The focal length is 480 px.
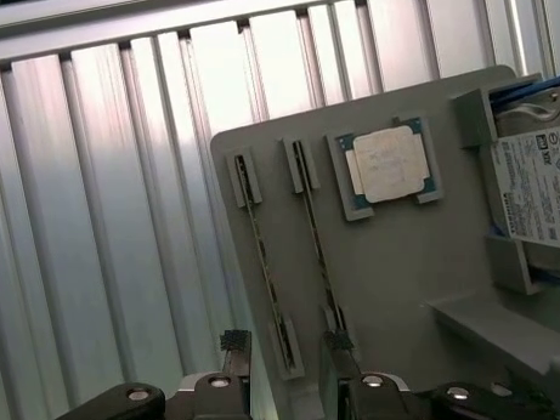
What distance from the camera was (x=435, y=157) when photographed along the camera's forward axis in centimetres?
31.6

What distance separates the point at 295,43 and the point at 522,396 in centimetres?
26.1

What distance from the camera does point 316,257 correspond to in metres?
0.31

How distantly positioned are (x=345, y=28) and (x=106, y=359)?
10.76 inches

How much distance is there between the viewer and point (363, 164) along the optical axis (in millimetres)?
301

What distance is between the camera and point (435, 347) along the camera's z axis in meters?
0.32

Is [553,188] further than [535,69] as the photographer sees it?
No

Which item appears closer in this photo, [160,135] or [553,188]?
[553,188]

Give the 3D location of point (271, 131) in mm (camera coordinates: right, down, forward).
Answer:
(-6, -51, 310)

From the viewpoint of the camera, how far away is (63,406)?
0.32m

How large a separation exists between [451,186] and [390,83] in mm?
79

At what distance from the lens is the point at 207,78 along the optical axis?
314mm

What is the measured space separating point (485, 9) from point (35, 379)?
394 mm

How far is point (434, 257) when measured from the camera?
12.56 inches

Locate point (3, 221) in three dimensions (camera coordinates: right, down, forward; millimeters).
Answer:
(-184, 8, 309)

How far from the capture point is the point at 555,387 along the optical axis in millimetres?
197

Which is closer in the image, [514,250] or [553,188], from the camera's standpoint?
[553,188]
